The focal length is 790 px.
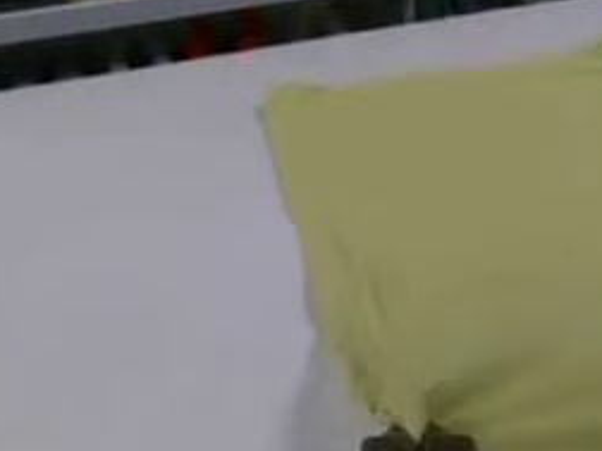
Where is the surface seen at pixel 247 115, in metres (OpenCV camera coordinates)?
(-0.036, -0.075, 0.550)

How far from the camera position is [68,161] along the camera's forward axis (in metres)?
0.52

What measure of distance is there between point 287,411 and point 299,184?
156 millimetres

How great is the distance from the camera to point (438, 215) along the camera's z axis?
0.38 metres

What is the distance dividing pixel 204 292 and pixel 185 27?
3.187 ft

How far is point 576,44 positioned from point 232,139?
28.1cm

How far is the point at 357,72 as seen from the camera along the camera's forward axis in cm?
59.4

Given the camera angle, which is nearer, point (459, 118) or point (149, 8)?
point (459, 118)

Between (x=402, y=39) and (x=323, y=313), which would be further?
(x=402, y=39)

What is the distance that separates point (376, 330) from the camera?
0.31 m

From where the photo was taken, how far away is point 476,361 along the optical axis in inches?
11.02

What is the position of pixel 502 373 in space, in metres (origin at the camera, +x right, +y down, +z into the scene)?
(0.072, 0.053, 0.274)

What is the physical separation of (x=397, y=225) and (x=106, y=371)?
0.487ft

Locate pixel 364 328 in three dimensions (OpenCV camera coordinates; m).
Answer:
(0.026, 0.042, 0.318)

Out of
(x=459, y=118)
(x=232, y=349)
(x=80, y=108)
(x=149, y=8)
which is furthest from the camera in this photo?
(x=149, y=8)

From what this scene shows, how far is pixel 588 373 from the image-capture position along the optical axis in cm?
26.8

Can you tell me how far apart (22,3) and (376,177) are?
84.3 centimetres

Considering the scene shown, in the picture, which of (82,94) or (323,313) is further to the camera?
(82,94)

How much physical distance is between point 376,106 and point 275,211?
0.11m

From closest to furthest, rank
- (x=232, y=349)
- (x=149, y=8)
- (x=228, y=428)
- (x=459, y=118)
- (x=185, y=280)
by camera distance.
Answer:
1. (x=228, y=428)
2. (x=232, y=349)
3. (x=185, y=280)
4. (x=459, y=118)
5. (x=149, y=8)

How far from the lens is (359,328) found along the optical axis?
0.32 meters

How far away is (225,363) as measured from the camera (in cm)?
33.8

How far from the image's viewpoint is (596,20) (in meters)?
0.63
